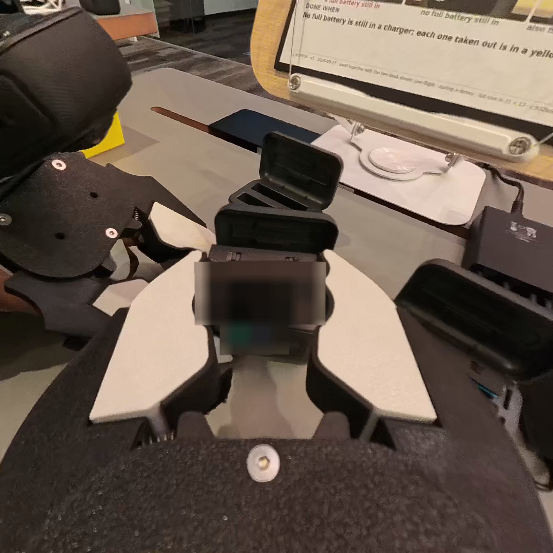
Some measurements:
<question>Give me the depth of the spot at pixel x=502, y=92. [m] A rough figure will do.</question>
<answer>About 0.21 m.</answer>
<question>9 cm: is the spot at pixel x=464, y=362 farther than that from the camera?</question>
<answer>Yes.</answer>
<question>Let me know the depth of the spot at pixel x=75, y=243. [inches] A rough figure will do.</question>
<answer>About 5 in.</answer>
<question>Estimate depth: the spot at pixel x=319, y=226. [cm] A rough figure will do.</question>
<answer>About 17 cm.</answer>
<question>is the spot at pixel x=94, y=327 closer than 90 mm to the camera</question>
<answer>No.</answer>
